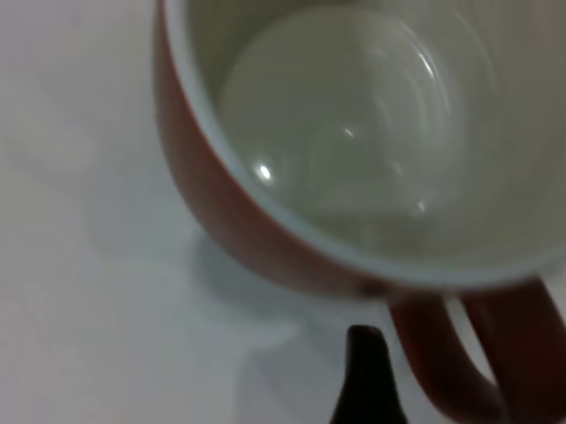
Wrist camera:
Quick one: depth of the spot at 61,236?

Approx. 16.2cm.

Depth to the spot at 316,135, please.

Approx. 17.0cm.

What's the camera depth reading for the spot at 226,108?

Approx. 16.7cm.

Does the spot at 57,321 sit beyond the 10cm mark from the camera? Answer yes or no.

Yes.

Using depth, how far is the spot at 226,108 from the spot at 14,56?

Approx. 6.4cm.

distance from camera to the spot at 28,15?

Approx. 16.2cm.

